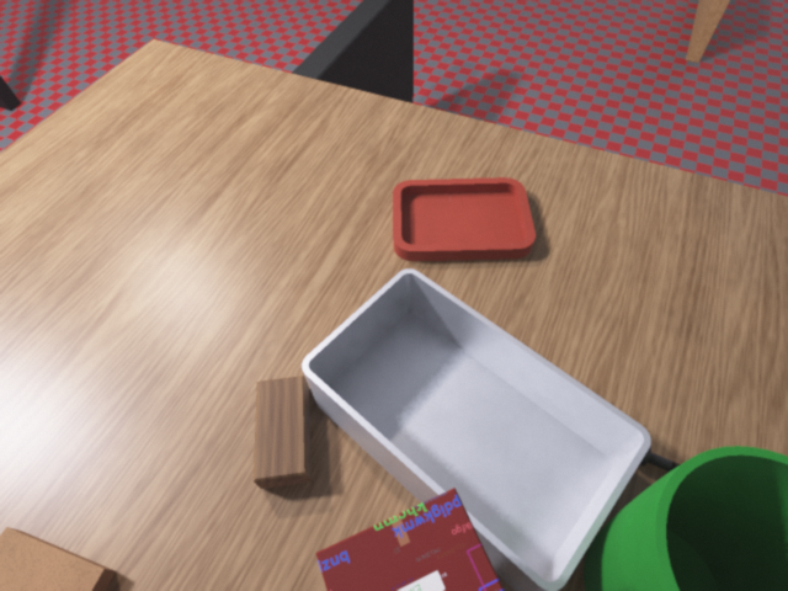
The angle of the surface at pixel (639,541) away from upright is 1°.
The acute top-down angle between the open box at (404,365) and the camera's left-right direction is 42°.
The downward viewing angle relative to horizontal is 56°.
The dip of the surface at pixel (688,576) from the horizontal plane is 0°.
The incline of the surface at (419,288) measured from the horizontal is 90°.
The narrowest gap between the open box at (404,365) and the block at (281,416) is 5 millimeters.
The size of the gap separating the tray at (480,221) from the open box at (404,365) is 54 millimeters.
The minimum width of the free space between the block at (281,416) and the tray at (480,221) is 146 millimeters.
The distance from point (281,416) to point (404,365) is 101 millimeters.
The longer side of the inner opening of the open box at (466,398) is 190 millimeters.
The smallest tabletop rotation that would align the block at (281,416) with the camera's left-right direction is 83°.
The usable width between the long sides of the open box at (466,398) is 105 millimeters.
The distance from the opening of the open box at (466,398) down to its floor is 55 millimeters.
